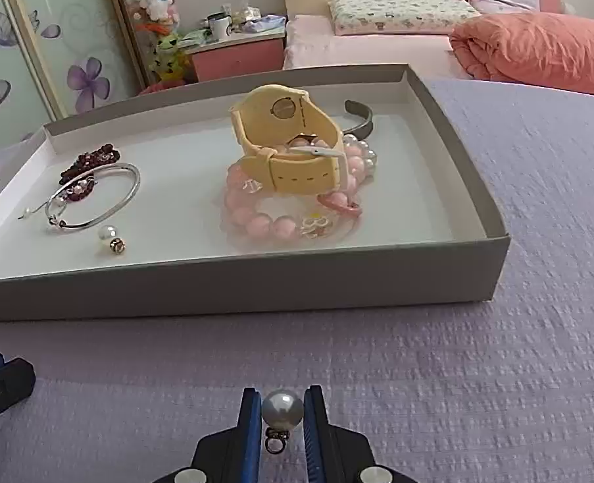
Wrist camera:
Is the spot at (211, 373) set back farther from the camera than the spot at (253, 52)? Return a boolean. False
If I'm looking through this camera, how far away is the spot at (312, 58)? 134.5 centimeters.
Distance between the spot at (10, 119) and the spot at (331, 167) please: 146.1 centimeters.
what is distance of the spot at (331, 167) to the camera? 18.5 centimeters.
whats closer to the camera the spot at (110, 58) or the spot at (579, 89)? The spot at (579, 89).
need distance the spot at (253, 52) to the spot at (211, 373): 185.6 centimeters.
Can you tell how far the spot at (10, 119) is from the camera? 113.8 centimeters.
